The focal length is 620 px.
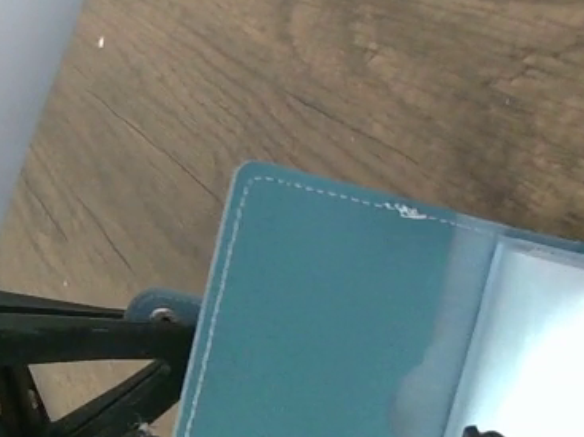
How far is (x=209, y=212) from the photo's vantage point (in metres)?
0.288

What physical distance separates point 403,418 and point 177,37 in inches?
9.68

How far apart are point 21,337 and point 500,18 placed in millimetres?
168

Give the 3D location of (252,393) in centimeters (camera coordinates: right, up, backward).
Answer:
(-1.0, -4.3, -15.2)

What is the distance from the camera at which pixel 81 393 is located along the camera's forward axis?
34.8 centimetres

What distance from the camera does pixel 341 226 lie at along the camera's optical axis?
0.154m

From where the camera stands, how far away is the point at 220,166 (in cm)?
28.8

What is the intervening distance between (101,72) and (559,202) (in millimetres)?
312

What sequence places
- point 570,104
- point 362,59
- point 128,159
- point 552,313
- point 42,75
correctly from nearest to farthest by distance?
point 552,313, point 570,104, point 362,59, point 128,159, point 42,75

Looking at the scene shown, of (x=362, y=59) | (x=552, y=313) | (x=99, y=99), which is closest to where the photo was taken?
(x=552, y=313)

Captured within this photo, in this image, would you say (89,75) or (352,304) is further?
(89,75)

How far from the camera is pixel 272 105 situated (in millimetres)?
267

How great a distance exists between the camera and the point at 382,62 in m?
0.226

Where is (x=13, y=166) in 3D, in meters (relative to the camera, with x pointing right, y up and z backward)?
(-0.236, 0.044, -0.531)

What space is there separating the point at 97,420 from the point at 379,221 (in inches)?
4.02

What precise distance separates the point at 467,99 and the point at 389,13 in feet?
0.169

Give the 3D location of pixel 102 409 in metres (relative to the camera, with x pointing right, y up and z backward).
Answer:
(-0.058, -0.059, -0.190)

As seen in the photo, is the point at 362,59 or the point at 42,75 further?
the point at 42,75

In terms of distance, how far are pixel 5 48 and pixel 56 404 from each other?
279mm

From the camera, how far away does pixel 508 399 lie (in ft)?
0.501

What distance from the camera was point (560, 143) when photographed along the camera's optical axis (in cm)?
17.3

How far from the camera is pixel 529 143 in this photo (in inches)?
7.06
